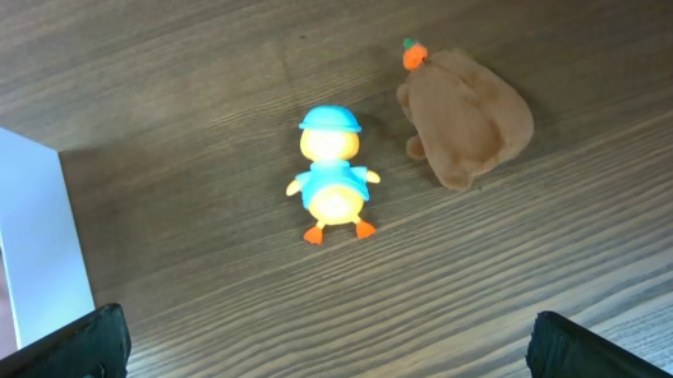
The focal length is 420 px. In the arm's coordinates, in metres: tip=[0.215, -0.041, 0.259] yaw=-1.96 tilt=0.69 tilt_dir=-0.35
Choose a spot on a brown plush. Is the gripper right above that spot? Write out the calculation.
Brown plush: at (465, 110)
Spot straight below the gripper: (347, 295)
Offset right in the image ≈ 0.089 m
Offset up in the image ≈ 0.136 m
Image right, in the arm's axes = (cos(yaw), sin(yaw)) = (cos(-1.96), sin(-1.96)) = (-0.379, -0.925)
Image up, in the arm's axes = (-sin(yaw), cos(yaw)) = (0.925, -0.379)
Move = offset right · image right + offset up · image up = 0.089 · (-0.379, -0.925) + 0.136 · (0.925, -0.379) = (0.092, -0.134) m
Goal = tip + move = (0.215, -0.041) + (0.092, -0.134) = (0.307, -0.175) m
Distance to move = √(0.092² + (-0.134)²) = 0.163 m
Lined up (within 0.02 m)? 0.163 ≥ 0.02, so no
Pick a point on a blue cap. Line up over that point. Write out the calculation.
Blue cap: at (330, 116)
Spot straight below the gripper: (347, 295)
Offset right in the image ≈ -0.014 m
Offset up in the image ≈ 0.145 m
Image right, in the arm's axes = (cos(yaw), sin(yaw)) = (cos(-1.96), sin(-1.96)) = (-0.379, -0.925)
Image up, in the arm's axes = (-sin(yaw), cos(yaw)) = (0.925, -0.379)
Move = offset right · image right + offset up · image up = -0.014 · (-0.379, -0.925) + 0.145 · (0.925, -0.379) = (0.139, -0.042) m
Goal = tip + move = (0.215, -0.041) + (0.139, -0.042) = (0.354, -0.083) m
Distance to move = √(0.139² + (-0.042)²) = 0.145 m
Lined up before moving (within 0.02 m)? 0.145 ≥ 0.02, so no
